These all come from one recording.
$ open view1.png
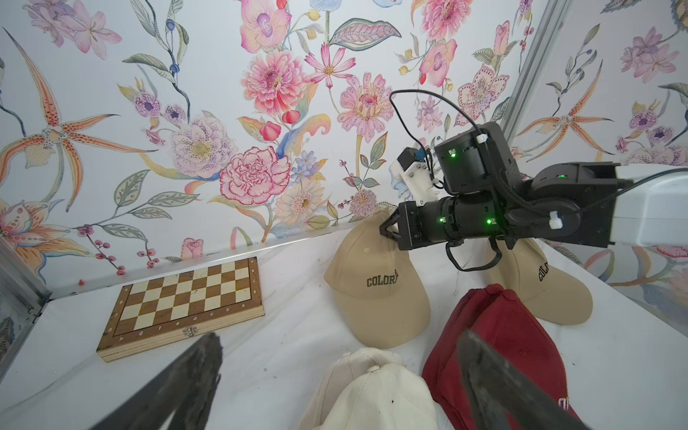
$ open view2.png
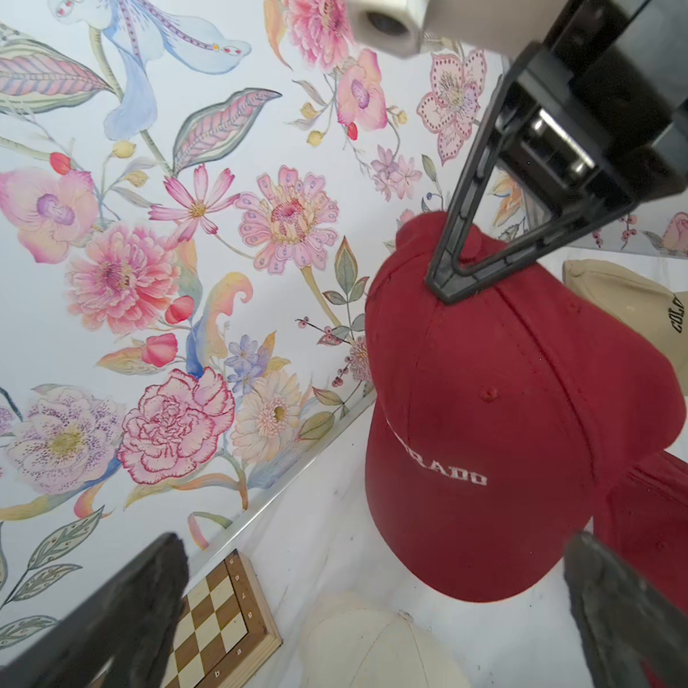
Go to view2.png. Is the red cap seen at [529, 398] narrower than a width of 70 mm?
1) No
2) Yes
1) No

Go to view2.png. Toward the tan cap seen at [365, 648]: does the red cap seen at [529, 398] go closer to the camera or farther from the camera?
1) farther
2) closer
1) farther

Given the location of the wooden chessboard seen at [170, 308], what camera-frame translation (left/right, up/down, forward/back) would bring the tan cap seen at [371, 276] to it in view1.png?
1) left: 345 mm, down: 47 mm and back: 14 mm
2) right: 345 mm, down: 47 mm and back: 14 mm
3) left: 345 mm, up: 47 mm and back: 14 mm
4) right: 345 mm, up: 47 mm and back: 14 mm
1) left: 345 mm, down: 47 mm and back: 14 mm

